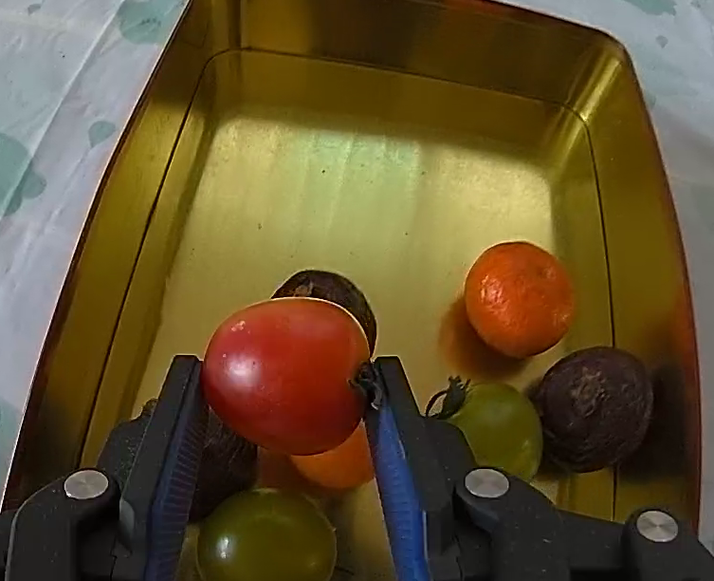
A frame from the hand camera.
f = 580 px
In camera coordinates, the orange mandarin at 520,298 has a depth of 18cm.
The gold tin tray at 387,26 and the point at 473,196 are 8cm apart.
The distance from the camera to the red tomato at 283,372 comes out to 10cm.
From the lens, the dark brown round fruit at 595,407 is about 17cm away.
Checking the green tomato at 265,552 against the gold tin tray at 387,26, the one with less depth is the green tomato.
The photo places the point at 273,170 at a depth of 22cm.
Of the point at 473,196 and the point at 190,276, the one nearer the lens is the point at 190,276.
